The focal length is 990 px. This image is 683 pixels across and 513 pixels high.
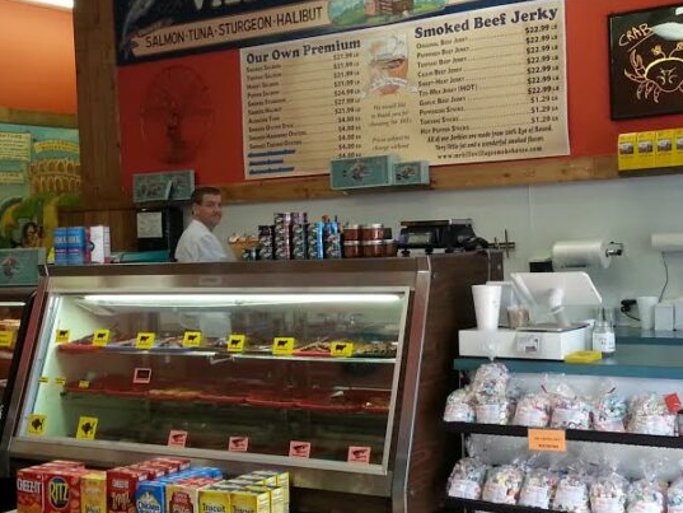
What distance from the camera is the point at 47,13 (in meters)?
9.32

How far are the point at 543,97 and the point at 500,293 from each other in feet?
6.24

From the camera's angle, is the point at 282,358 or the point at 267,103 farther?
the point at 267,103

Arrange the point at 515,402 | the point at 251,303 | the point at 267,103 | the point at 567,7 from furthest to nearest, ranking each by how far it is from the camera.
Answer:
the point at 267,103
the point at 567,7
the point at 251,303
the point at 515,402

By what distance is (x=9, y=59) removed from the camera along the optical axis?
29.6 feet

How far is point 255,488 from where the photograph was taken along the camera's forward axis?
3.79 metres

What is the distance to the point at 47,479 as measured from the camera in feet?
14.2

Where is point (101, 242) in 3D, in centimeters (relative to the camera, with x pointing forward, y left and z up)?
(510, 120, 7)

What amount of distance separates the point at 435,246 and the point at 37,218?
5606 mm

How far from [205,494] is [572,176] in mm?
2640

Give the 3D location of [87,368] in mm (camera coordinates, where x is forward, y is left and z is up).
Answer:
(5072, 1260, -557)

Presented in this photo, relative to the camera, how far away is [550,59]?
17.6ft

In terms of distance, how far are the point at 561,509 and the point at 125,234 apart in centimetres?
455

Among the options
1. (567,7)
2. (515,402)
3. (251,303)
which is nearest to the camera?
(515,402)

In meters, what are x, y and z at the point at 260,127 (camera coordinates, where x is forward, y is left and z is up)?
(6.62, 0.53, 0.85)

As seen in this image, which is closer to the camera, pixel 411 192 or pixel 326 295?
pixel 326 295

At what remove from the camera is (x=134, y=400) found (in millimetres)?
4906

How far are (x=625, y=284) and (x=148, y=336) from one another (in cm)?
245

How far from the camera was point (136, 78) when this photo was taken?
7251 millimetres

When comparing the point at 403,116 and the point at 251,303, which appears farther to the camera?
the point at 403,116

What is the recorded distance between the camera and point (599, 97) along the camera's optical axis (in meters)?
5.23

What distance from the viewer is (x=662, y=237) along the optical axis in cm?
485

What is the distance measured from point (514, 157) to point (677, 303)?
1.31m
